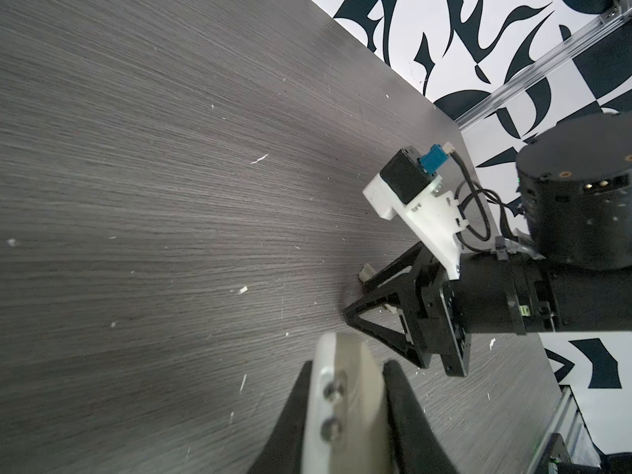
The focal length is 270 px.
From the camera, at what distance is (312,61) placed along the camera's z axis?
1.222 feet

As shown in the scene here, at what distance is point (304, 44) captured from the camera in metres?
0.376

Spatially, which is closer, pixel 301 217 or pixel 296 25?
pixel 301 217

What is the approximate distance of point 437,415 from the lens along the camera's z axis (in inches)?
11.14

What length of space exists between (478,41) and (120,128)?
0.732 m

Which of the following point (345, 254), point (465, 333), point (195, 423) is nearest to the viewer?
point (195, 423)

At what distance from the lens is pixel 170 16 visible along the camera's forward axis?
25.1 cm

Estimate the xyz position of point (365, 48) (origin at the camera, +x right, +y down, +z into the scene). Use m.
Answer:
(0.100, -0.353, 0.509)

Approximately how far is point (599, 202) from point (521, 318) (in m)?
0.086

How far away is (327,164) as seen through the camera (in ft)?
1.039

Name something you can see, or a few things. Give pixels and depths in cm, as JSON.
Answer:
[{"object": "remote control", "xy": [346, 394], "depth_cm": 6.8}]

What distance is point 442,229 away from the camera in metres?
0.189

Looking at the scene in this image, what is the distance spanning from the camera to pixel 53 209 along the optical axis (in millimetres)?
163

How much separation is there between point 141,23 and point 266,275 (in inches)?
8.60

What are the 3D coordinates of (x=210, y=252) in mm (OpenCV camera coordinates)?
(-74, 10, 203)

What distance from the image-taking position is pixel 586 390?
0.548m

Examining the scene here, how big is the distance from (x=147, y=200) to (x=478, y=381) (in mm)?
432

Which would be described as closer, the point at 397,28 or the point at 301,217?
the point at 301,217
